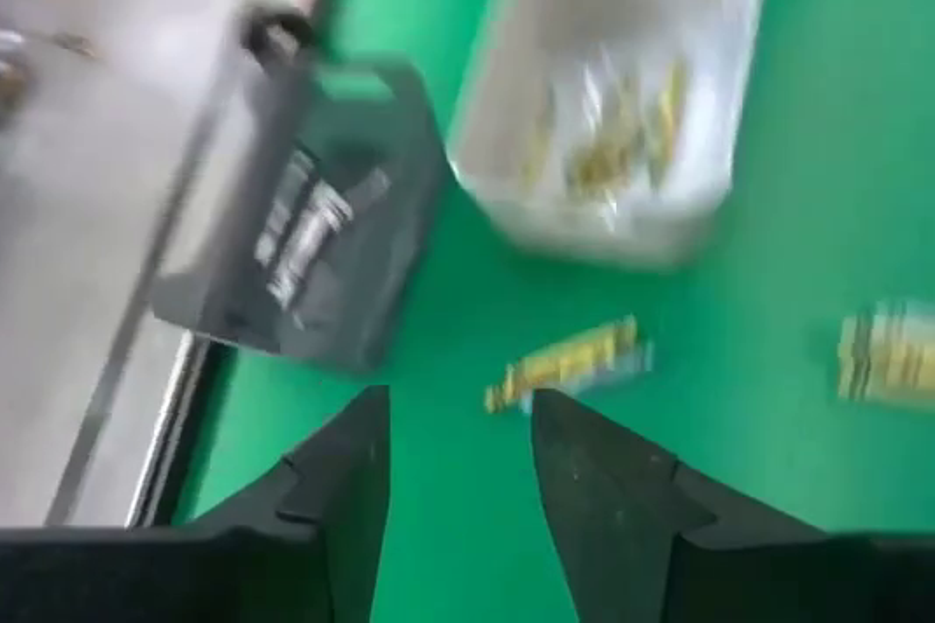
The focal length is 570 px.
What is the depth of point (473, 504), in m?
0.319
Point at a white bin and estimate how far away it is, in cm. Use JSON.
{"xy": [543, 25], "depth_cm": 38.7}
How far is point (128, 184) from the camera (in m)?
1.852
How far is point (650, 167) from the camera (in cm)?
34.0
